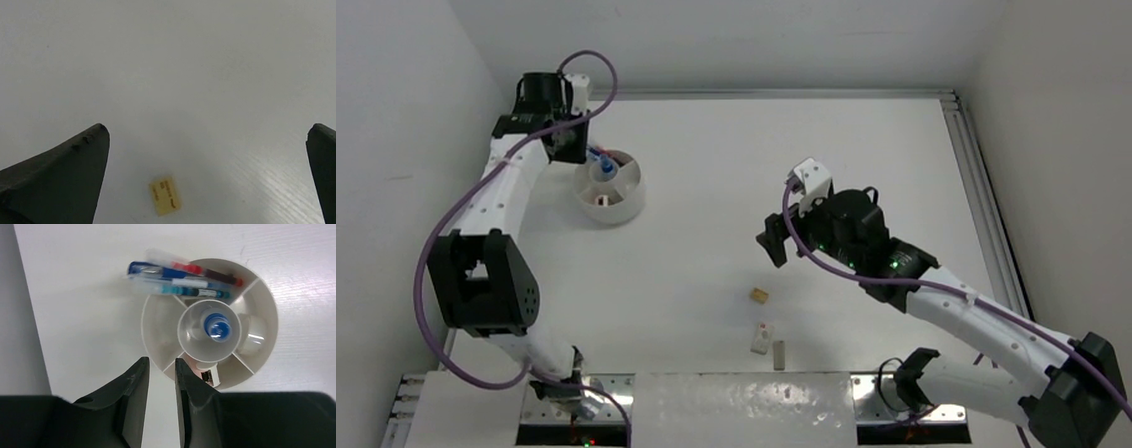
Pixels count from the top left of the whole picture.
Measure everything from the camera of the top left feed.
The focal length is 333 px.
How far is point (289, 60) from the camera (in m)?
0.361
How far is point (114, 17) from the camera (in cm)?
39.2
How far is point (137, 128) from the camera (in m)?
0.347
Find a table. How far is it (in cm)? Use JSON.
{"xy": [276, 1], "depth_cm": 38.6}
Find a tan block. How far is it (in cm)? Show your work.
Pixel: (164, 195)
Edges: (160, 178), (169, 213)
Size in the image = √((169 − 160)² + (213 − 178)²) = 36 px
Actual size ≈ 3.3 cm
Distance = focal length × actual size / size in the image = 333 × 3.3 / 36 = 30.5 cm
